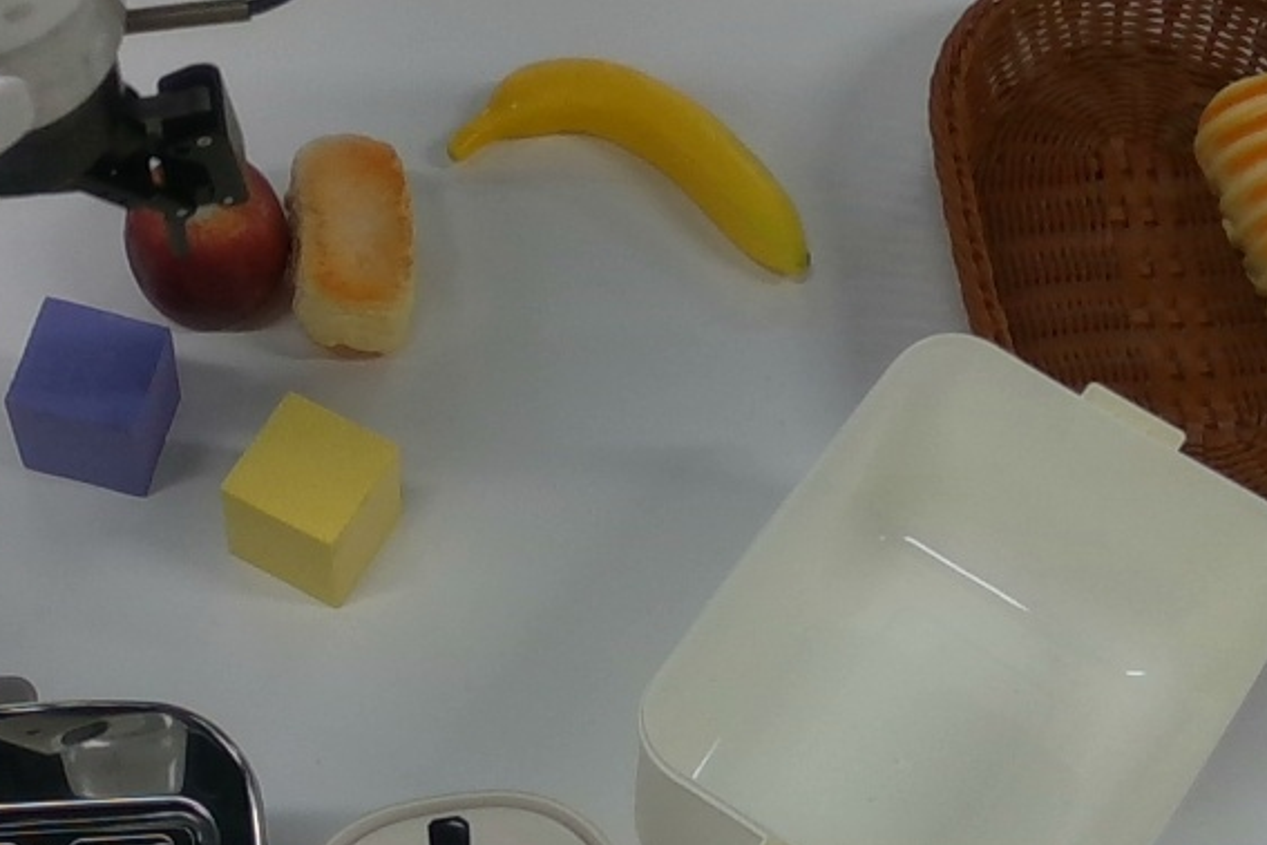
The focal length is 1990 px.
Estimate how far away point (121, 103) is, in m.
0.679
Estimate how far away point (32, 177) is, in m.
0.659
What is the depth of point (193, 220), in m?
0.772
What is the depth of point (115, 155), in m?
0.704
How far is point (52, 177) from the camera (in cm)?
66.4
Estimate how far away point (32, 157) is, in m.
0.647
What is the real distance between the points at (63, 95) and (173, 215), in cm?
15.0
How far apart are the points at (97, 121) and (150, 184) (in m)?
0.075
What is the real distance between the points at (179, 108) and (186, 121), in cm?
0.5
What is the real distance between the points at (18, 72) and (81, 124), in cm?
6.6
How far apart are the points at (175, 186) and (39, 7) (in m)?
0.184
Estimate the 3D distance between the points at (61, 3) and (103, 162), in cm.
14.2
